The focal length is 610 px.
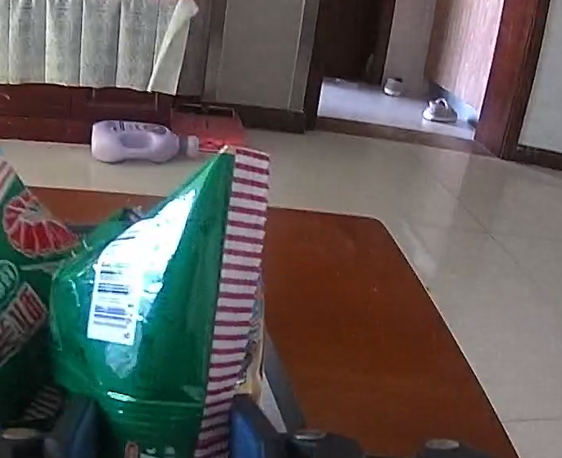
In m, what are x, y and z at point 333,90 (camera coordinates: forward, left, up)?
(3.202, -0.293, 0.737)

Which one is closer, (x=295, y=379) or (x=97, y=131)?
(x=295, y=379)

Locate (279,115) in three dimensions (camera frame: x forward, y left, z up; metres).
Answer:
(2.302, -0.002, 0.434)

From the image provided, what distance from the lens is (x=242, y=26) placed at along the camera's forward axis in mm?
2129

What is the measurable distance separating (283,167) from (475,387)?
1.633 meters

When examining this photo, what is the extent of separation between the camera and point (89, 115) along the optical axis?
1821 mm

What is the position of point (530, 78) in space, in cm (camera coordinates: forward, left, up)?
(243.2, -110.8, 64.9)

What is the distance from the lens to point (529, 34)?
233.6 centimetres

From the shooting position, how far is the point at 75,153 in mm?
1795

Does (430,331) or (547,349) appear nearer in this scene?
(430,331)

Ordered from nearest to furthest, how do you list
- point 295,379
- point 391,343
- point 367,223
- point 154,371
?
point 154,371 → point 295,379 → point 391,343 → point 367,223

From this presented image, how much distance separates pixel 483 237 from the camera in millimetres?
1755

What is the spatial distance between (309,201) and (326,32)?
81.6cm

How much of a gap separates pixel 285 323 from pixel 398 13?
3385 mm

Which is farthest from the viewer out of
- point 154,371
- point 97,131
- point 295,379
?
point 97,131

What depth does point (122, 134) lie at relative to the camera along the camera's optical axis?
5.688 feet

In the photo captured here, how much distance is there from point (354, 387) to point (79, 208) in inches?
10.65

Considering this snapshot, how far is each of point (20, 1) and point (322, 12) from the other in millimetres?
1088

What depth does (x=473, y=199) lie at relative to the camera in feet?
6.724

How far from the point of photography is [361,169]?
81.96 inches

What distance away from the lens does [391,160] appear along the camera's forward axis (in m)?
2.230

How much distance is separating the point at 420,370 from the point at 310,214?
0.216 metres
